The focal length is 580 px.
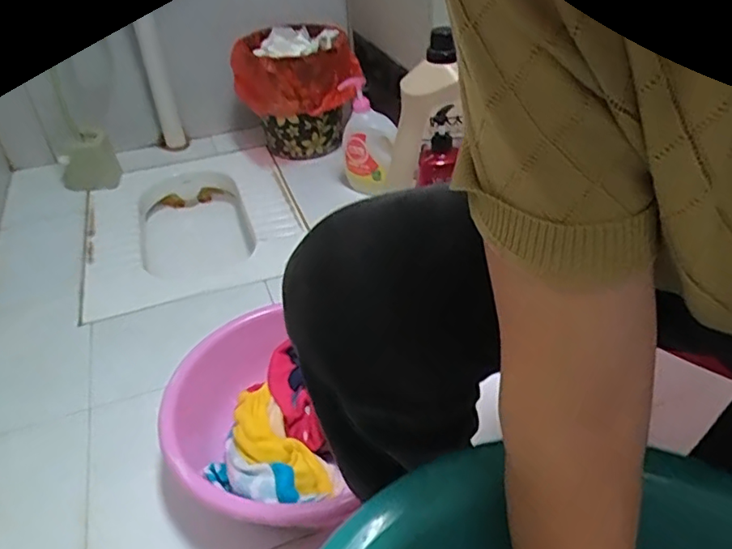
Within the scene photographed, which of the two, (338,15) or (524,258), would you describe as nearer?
(524,258)

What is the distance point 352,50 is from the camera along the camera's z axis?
55.33 inches

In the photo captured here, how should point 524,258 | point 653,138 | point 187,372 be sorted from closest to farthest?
point 653,138 → point 524,258 → point 187,372

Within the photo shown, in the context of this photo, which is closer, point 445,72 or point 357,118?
point 445,72

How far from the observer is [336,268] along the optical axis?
1.142 feet

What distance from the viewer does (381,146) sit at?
1195mm

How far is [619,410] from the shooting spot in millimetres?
269

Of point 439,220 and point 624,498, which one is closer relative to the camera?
point 624,498

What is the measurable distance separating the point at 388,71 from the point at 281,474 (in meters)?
1.06

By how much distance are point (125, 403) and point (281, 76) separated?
0.76 meters

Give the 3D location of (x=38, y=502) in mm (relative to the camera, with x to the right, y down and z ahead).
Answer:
(-461, 321, 820)

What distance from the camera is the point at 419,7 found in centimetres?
141.0

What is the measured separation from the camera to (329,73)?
49.43 inches

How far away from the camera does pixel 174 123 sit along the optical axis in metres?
1.39

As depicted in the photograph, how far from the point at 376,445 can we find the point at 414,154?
29.34 inches

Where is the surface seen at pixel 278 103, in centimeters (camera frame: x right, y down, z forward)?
(-19.1, -37.2, 126.5)

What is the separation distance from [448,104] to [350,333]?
2.335 feet

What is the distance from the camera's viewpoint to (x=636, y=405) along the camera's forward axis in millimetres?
273

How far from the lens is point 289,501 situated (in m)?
0.63

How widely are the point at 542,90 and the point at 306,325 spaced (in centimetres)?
19.3

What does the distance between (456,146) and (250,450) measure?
582 millimetres

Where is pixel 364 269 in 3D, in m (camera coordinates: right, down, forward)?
(-0.001, -0.003, 0.355)

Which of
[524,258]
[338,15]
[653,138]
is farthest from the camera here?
[338,15]
